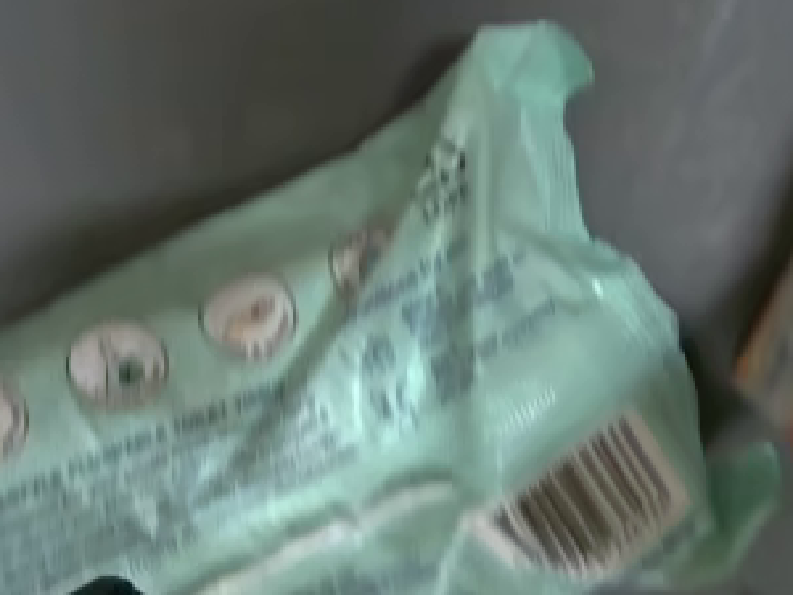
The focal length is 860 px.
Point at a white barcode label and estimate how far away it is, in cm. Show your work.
Location: (580, 524)
Endpoints: (519, 565), (665, 460)
Size in the image = sqrt((665 - 519)^2 + (565 - 460)^2) = 180 px
True size ≈ 2.4 cm
Distance from the camera = focal length * true size / size in the image = 860 * 2.4 / 180 = 11.5 cm
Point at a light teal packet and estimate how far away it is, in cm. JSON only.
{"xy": [339, 427], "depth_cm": 11.3}
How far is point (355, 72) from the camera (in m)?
0.130
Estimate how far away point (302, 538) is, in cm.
11.5
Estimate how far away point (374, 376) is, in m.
0.112
